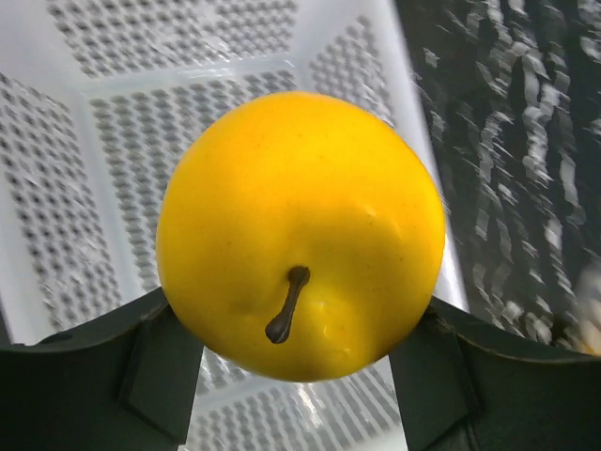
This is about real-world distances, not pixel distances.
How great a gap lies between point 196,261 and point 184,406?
59 millimetres

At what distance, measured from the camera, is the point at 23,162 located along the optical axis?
0.209m

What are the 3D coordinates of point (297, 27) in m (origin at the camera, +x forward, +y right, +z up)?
(0.292, -0.004, 0.162)

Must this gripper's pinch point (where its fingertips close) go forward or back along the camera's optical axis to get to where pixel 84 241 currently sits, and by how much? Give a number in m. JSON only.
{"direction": "forward", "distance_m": 0.104}

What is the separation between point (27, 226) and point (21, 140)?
0.173 feet

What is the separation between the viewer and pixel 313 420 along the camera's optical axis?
0.931 ft

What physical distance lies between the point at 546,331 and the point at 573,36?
1.134 ft

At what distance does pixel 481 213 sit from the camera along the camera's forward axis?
38.9 cm

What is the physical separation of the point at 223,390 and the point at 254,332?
0.848ft

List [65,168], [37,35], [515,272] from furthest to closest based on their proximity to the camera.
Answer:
[515,272]
[65,168]
[37,35]

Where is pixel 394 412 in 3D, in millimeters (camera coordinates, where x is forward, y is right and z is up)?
(277, 71, -139)

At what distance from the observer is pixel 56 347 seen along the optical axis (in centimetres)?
6.6

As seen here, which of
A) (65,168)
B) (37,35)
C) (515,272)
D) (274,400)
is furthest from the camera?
(515,272)

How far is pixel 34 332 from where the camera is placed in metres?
0.192

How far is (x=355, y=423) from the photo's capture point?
0.275 m

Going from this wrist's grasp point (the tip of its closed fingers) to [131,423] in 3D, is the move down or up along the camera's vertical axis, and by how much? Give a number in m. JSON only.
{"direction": "down", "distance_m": 0.024}

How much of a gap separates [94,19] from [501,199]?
15.78 inches

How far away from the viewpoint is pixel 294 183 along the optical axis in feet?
0.261

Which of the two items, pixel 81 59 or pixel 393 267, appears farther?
pixel 81 59

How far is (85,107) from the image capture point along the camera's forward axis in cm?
28.4

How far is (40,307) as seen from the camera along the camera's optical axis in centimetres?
19.6

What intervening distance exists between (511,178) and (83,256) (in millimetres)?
416

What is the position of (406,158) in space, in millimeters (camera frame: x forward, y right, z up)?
(88, 25, 17)

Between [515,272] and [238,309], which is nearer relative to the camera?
[238,309]

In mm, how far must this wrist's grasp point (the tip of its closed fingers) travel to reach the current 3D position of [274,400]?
203

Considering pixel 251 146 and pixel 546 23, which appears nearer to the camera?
pixel 251 146

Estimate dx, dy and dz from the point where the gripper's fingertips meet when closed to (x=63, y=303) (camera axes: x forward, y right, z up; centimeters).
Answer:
(6.5, -13.9, -2.5)
